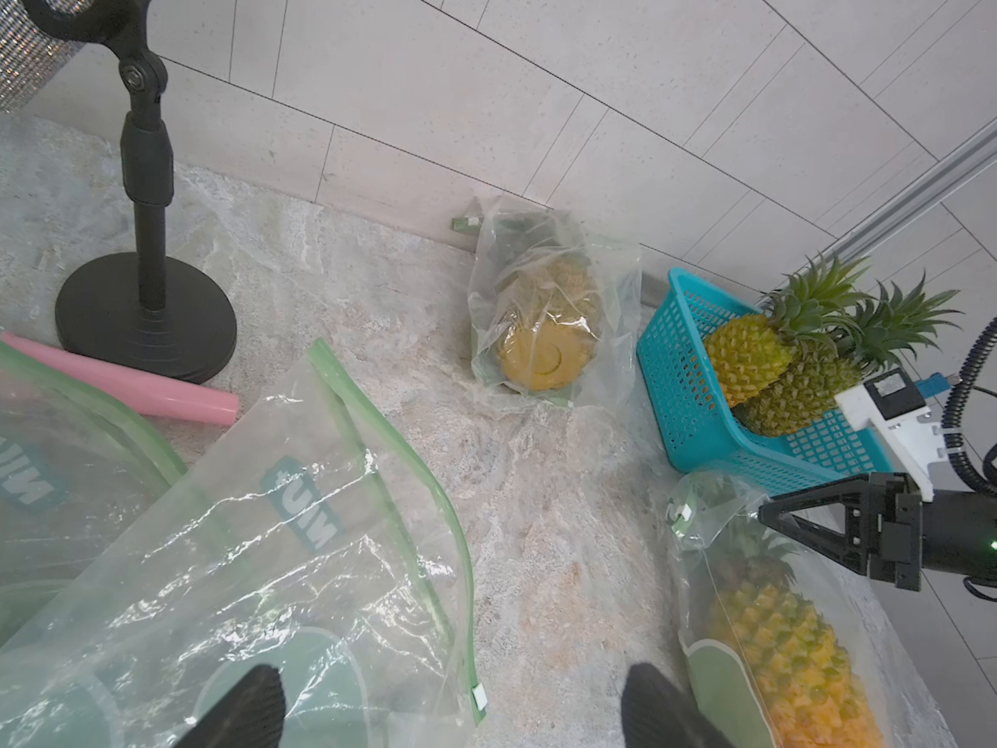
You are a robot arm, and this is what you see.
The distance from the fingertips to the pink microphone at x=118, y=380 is 296 millimeters.
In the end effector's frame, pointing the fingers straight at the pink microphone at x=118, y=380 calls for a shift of 211 millimeters to the left and 26 millimeters down.
